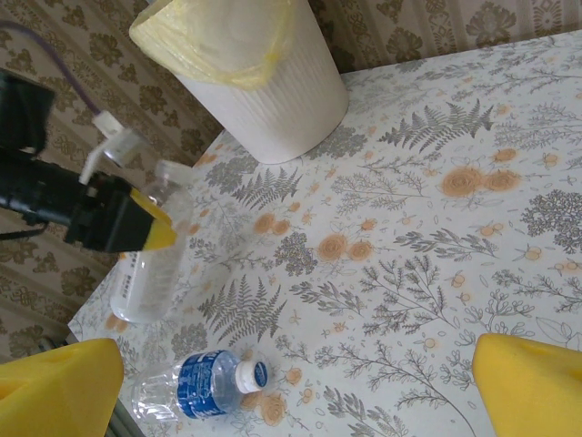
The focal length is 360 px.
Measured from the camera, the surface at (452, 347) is 31.2cm away.
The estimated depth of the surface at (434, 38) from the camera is 59.3cm.
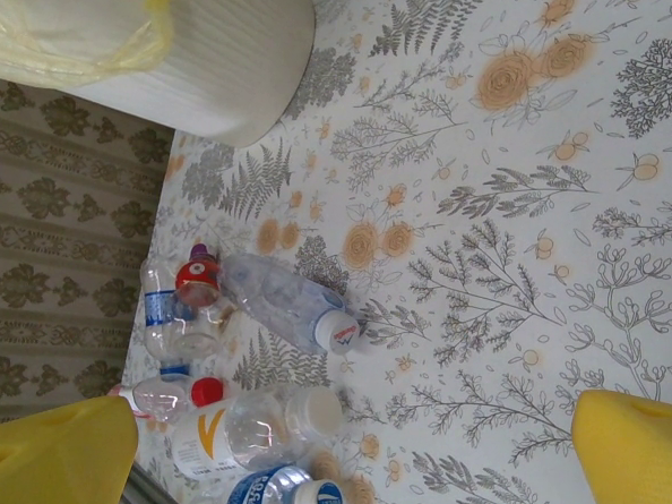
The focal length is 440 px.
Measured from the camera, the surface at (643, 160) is 23.8cm away.
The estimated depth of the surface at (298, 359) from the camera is 41.9cm.
